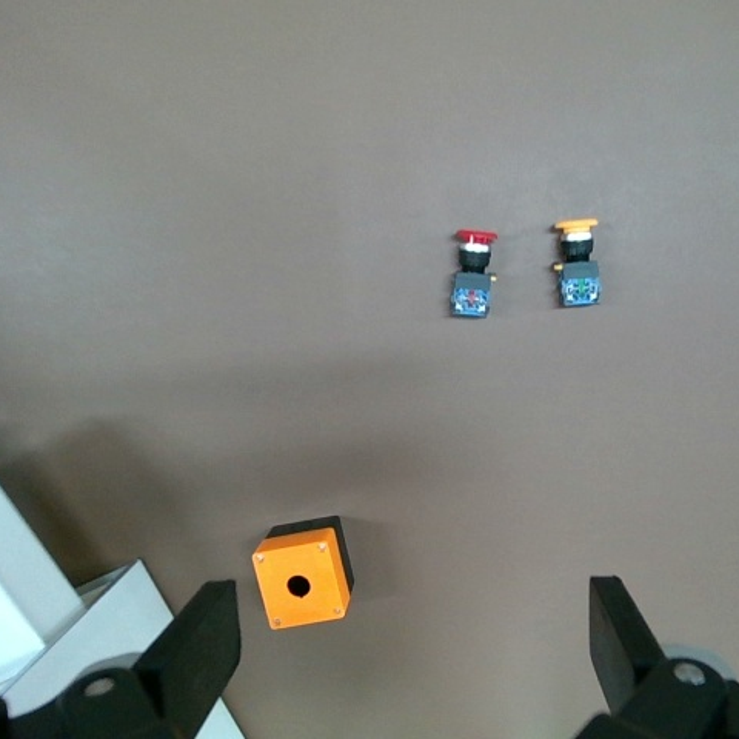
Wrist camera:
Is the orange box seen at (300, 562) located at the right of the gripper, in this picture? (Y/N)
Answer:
N
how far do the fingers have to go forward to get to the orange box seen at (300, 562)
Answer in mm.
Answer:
364 mm
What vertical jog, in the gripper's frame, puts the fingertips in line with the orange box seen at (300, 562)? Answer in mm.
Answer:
down: 157 mm
